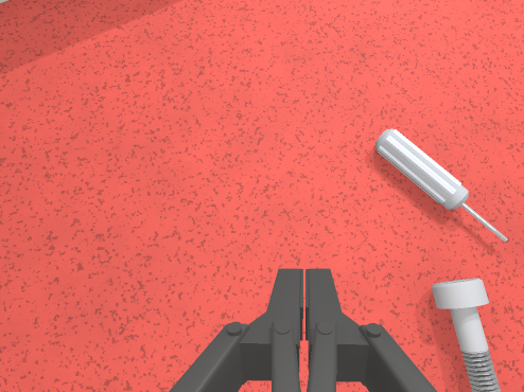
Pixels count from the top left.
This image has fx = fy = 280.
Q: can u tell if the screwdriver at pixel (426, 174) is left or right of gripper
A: Right.
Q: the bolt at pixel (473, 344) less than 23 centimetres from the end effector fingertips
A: Yes.
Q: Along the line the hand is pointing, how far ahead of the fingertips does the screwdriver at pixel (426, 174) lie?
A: Around 95 millimetres.
